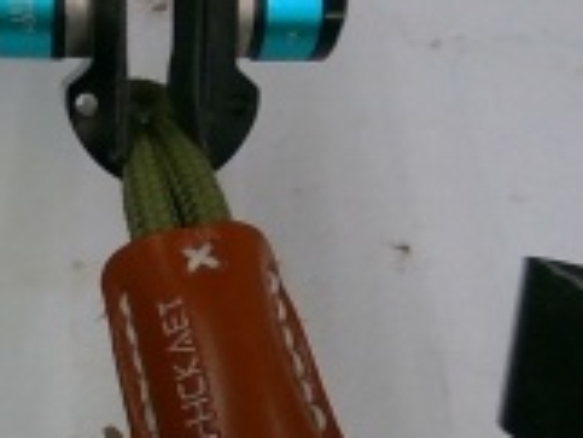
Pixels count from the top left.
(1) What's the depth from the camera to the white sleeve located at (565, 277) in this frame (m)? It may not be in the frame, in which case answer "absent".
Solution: absent
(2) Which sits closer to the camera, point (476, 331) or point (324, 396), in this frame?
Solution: point (324, 396)
